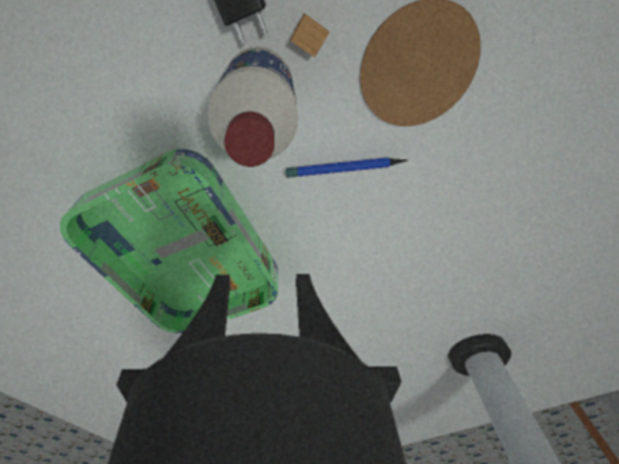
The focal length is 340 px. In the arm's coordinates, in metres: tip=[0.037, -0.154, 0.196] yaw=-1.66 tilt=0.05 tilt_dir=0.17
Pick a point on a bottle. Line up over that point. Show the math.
Bottle: at (252, 106)
Where the gripper would land: (268, 157)
Error right in the picture: about -0.008 m
Error up in the picture: about 0.038 m
Picture right, in the arm's axes = (cos(yaw), sin(yaw)) = (cos(-1.66), sin(-1.66)) = (-0.089, -0.996)
Picture up, in the arm's axes = (-sin(yaw), cos(yaw)) = (0.996, -0.089)
Move = error right * picture right + error up * picture up = -0.008 * (-0.089, -0.996) + 0.038 * (0.996, -0.089) = (0.039, 0.005) m
Target = tip + move = (0.037, -0.154) + (0.039, 0.005) = (0.076, -0.149) m
Distance to move = sqrt(0.039^2 + 0.005^2) = 0.039 m
Lined up before moving (within 0.02 m)? 0.039 >= 0.02, so no
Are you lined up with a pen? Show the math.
Pen: at (342, 166)
Where the gripper would land: (268, 157)
Error right in the picture: about 0.074 m
Error up in the picture: about -0.052 m
Picture right, in the arm's axes = (cos(yaw), sin(yaw)) = (cos(-1.66), sin(-1.66)) = (-0.089, -0.996)
Picture up, in the arm's axes = (-sin(yaw), cos(yaw)) = (0.996, -0.089)
Move = error right * picture right + error up * picture up = 0.074 * (-0.089, -0.996) + (-0.052) * (0.996, -0.089) = (-0.058, -0.069) m
Target = tip + move = (0.037, -0.154) + (-0.058, -0.069) = (-0.021, -0.223) m
Distance to move = sqrt((-0.058)^2 + (-0.069)^2) = 0.090 m
Lined up (within 0.02 m)? 0.090 >= 0.02, so no
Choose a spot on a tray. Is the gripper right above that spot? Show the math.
Tray: at (172, 240)
Where the gripper would land: (268, 157)
Error right in the picture: about -0.119 m
Error up in the picture: about -0.153 m
Picture right, in the arm's axes = (cos(yaw), sin(yaw)) = (cos(-1.66), sin(-1.66)) = (-0.089, -0.996)
Picture up, in the arm's axes = (-sin(yaw), cos(yaw)) = (0.996, -0.089)
Move = error right * picture right + error up * picture up = -0.119 * (-0.089, -0.996) + (-0.153) * (0.996, -0.089) = (-0.142, 0.132) m
Target = tip + move = (0.037, -0.154) + (-0.142, 0.132) = (-0.105, -0.022) m
Distance to move = sqrt((-0.142)^2 + 0.132^2) = 0.194 m
Lined up (within 0.02 m)? 0.194 >= 0.02, so no
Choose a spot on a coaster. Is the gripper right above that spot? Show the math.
Coaster: at (419, 61)
Where the gripper would land: (268, 157)
Error right in the picture: about 0.130 m
Error up in the picture: about 0.044 m
Picture right, in the arm's axes = (cos(yaw), sin(yaw)) = (cos(-1.66), sin(-1.66)) = (-0.089, -0.996)
Picture up, in the arm's axes = (-sin(yaw), cos(yaw)) = (0.996, -0.089)
Move = error right * picture right + error up * picture up = 0.130 * (-0.089, -0.996) + 0.044 * (0.996, -0.089) = (0.032, -0.133) m
Target = tip + move = (0.037, -0.154) + (0.032, -0.133) = (0.069, -0.287) m
Distance to move = sqrt(0.032^2 + (-0.133)^2) = 0.137 m
Lined up (within 0.02 m)? 0.137 >= 0.02, so no
